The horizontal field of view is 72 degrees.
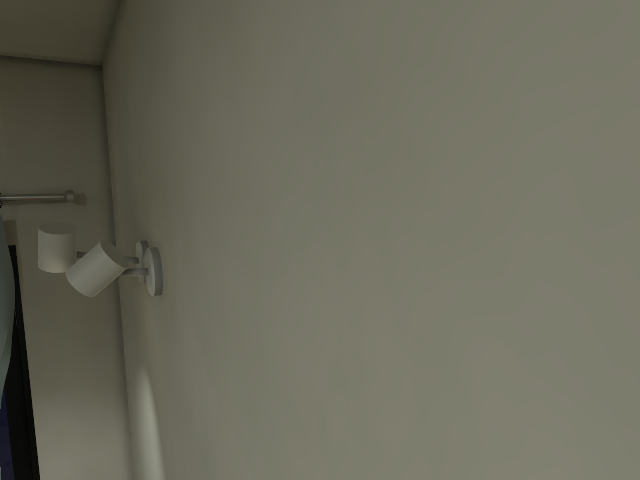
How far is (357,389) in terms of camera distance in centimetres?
22.6

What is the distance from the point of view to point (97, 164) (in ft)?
4.417

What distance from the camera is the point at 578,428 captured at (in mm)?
125

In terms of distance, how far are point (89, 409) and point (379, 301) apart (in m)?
1.509

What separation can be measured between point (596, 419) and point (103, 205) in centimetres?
145.8

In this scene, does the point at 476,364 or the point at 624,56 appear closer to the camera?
the point at 624,56

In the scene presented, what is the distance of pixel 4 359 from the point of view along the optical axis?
121.9 centimetres

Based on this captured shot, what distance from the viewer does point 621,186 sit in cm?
11.1

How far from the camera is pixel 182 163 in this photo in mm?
522

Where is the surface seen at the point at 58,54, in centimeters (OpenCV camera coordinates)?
(-71.3, -50.6, 120.7)

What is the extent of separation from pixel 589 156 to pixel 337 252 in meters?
0.134

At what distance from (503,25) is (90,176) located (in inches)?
56.08

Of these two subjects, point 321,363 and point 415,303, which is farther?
point 321,363

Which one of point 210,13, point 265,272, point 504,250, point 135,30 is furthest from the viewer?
point 135,30

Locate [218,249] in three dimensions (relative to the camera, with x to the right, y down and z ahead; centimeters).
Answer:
(-9.6, 0.9, 42.1)

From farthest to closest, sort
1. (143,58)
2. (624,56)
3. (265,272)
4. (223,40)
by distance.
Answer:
(143,58) > (223,40) > (265,272) > (624,56)

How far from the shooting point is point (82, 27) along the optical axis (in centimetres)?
100.7

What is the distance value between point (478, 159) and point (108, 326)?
4.869ft

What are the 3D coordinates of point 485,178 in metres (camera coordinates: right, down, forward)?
(0.055, -0.020, 0.147)

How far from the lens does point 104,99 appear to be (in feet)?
4.389

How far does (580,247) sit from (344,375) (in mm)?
146

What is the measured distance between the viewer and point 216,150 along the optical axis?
1.319ft
